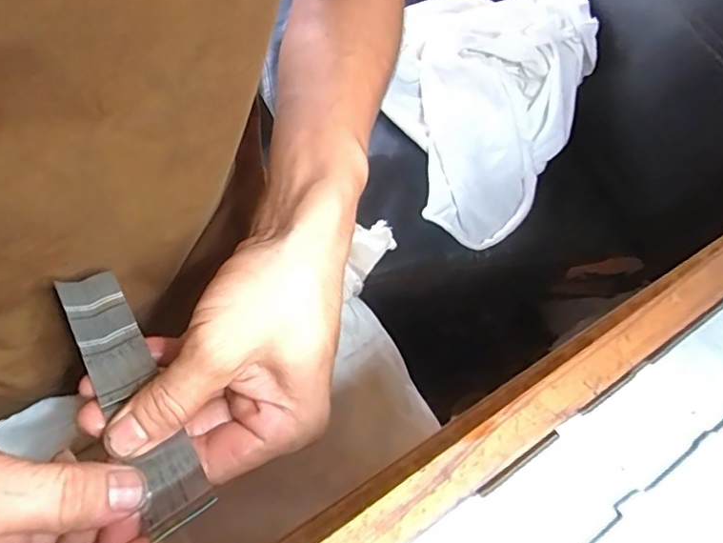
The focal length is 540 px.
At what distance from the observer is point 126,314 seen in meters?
0.276

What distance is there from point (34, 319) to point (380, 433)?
27.6 cm

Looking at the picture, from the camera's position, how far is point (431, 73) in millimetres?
796

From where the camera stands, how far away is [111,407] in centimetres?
24.3

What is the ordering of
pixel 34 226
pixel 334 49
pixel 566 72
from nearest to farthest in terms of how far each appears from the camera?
pixel 34 226, pixel 334 49, pixel 566 72

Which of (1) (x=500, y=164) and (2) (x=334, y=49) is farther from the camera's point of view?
(1) (x=500, y=164)

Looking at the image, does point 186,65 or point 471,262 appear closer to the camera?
point 186,65

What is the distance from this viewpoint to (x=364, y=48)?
1.031ft

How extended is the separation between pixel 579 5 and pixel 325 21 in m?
0.620

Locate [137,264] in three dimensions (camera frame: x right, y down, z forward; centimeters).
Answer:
(-13.4, -0.5, 31.4)

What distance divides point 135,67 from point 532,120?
0.660 meters

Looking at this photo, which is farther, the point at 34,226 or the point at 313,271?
the point at 34,226

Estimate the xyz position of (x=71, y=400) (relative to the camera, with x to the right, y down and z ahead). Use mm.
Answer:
(-183, 80, 338)

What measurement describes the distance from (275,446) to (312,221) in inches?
3.90

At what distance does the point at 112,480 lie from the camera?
0.713ft

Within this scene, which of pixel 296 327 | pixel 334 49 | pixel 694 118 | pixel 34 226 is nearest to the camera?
pixel 296 327

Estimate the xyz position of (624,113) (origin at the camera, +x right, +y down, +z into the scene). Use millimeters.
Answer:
(373, -229, 782)

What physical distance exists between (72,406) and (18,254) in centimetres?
11.0

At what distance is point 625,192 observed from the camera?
0.793 m

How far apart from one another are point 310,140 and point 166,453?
16.6 centimetres

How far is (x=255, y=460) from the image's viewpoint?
0.783ft

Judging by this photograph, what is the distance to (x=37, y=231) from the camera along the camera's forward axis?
278 mm

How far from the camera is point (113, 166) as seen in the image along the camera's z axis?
27.5 cm
